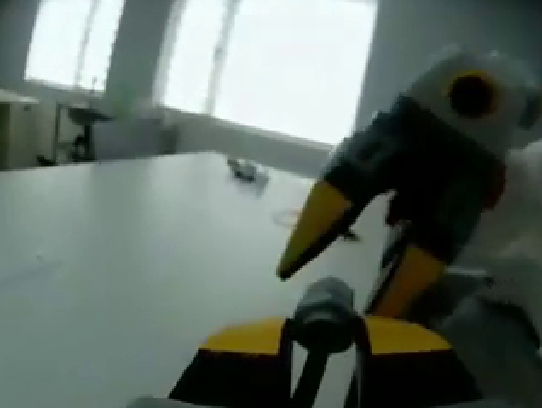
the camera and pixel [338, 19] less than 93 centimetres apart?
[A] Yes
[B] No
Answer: B
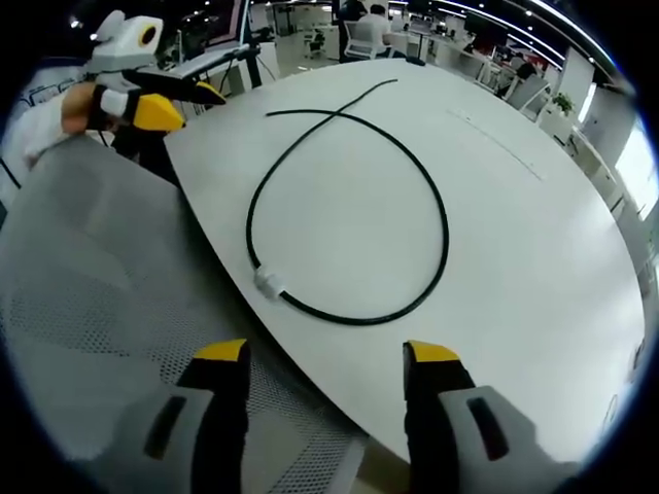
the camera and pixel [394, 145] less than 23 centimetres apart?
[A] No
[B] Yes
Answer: A
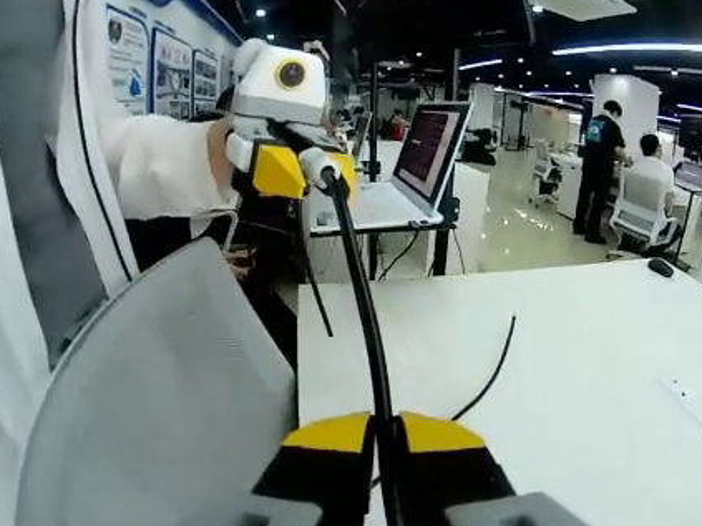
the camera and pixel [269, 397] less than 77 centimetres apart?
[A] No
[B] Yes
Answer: B
